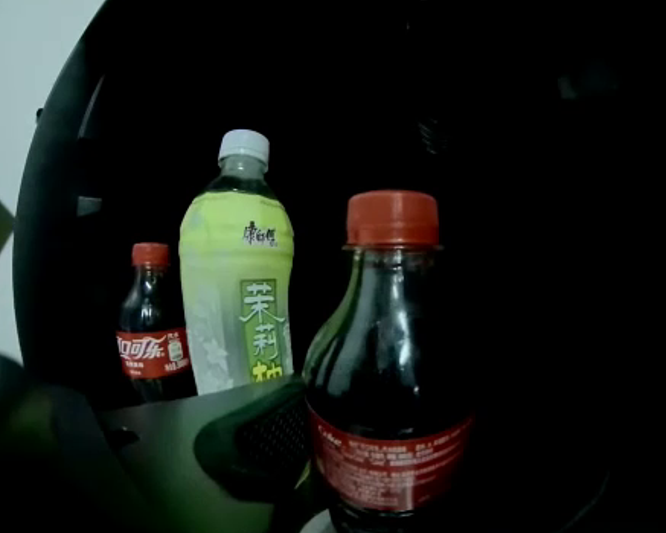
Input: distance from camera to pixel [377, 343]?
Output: Pixel [377, 343] sits about 6.1 cm away.
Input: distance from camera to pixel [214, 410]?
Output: Pixel [214, 410] sits about 5.5 cm away.
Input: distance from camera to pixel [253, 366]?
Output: Pixel [253, 366] sits about 11.4 cm away.
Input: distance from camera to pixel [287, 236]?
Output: Pixel [287, 236] sits about 13.1 cm away.
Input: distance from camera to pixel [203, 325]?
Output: Pixel [203, 325] sits about 10.7 cm away.
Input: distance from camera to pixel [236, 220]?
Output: Pixel [236, 220] sits about 10.9 cm away.
